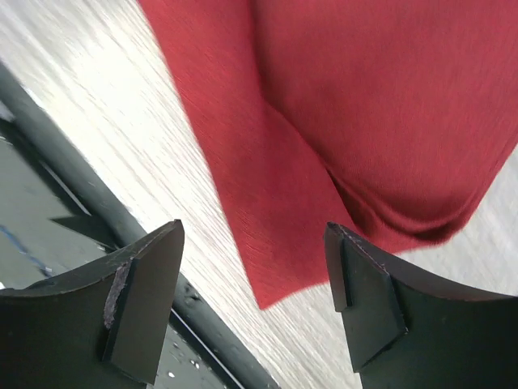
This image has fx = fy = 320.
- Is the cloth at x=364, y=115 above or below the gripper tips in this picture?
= above
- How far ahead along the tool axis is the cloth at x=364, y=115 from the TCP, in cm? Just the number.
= 6.9
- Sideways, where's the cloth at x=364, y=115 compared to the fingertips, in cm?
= 6.2 right
